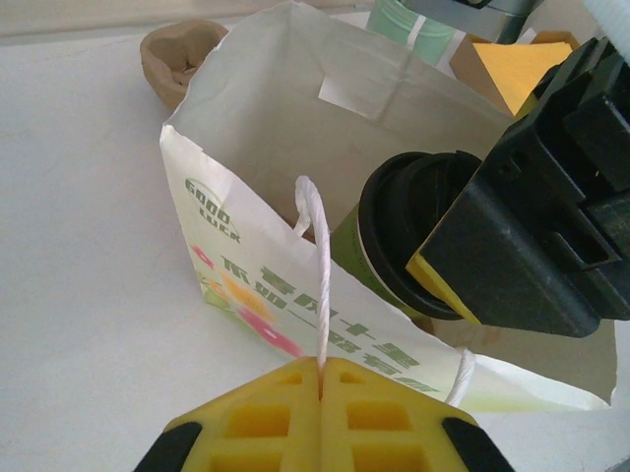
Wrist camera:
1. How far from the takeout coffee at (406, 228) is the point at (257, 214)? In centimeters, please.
The distance is about 6.5 cm.
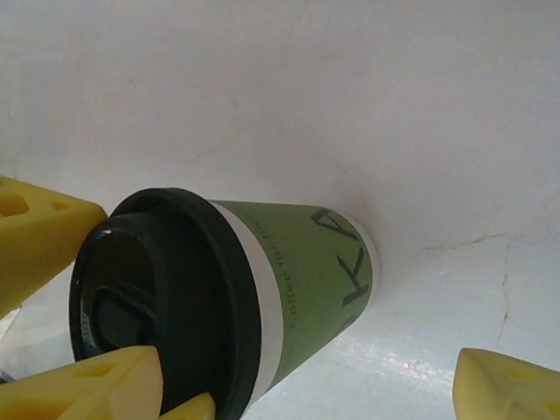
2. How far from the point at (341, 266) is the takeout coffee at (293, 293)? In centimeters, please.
The distance is about 4.0 cm.
